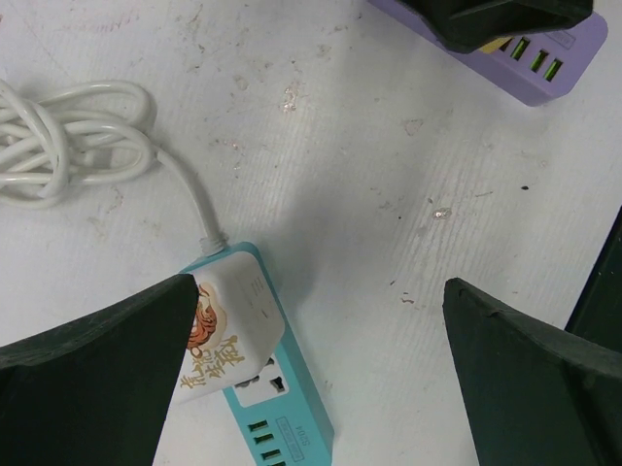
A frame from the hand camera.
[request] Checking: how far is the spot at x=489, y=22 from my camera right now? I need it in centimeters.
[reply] The camera sees the spot at x=489, y=22 at a depth of 15.8 centimeters.
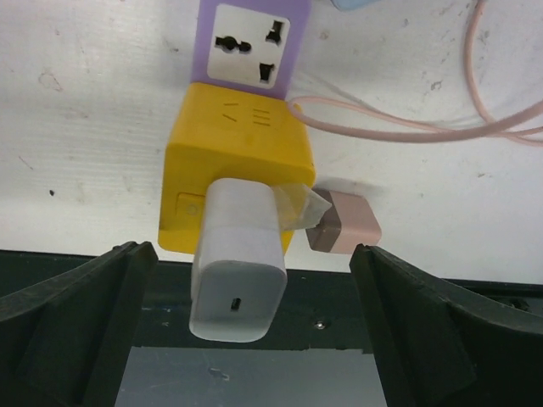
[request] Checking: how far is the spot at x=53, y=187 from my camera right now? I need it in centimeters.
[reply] The camera sees the spot at x=53, y=187 at a depth of 24.6 centimeters.
